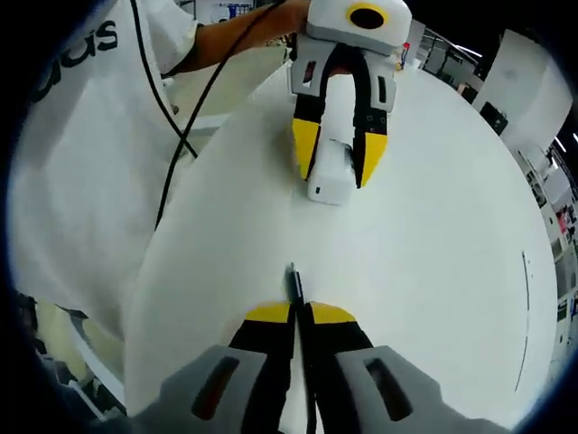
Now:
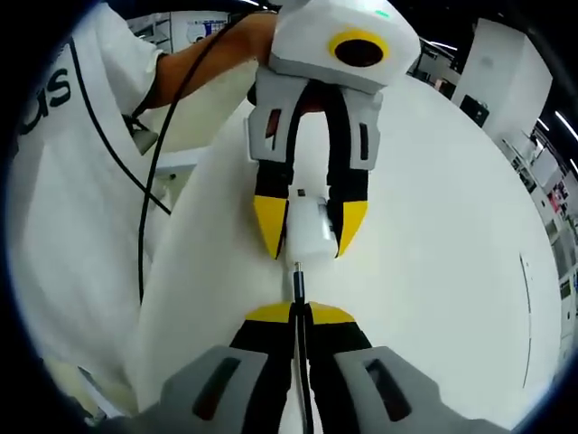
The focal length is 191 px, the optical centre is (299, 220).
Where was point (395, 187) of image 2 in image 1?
[409, 155]
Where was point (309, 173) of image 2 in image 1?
[336, 131]
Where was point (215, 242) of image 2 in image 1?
[243, 172]
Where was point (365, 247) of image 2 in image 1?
[381, 194]
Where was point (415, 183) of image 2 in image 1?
[428, 157]
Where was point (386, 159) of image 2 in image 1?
[403, 133]
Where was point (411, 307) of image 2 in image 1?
[422, 256]
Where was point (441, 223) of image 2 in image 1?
[450, 194]
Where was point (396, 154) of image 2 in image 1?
[412, 131]
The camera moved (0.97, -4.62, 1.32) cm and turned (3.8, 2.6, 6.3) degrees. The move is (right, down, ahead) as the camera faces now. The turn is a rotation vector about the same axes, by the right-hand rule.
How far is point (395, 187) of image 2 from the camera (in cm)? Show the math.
In image 1: (409, 155)
Lens distortion: too large to triangulate
Estimated depth ≈ 21.3 cm
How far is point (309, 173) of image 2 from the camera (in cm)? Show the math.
In image 1: (336, 131)
Lens distortion: too large to triangulate
Estimated depth ≈ 21.0 cm
